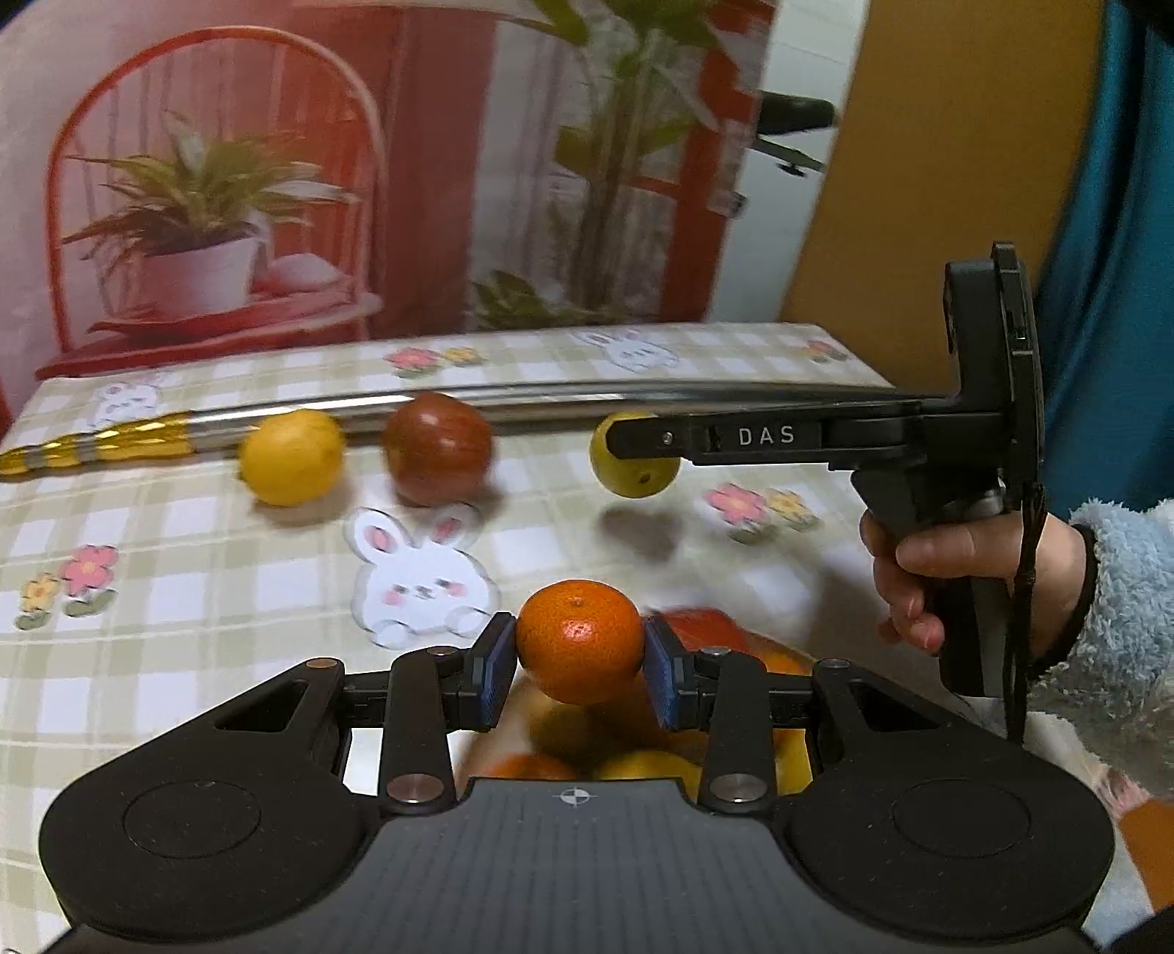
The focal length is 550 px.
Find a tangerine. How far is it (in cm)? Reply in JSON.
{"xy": [580, 634], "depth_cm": 13.1}
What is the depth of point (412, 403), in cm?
28.4
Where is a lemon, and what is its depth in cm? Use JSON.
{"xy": [291, 461], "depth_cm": 26.1}
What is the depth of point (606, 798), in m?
0.060
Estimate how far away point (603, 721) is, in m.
0.193
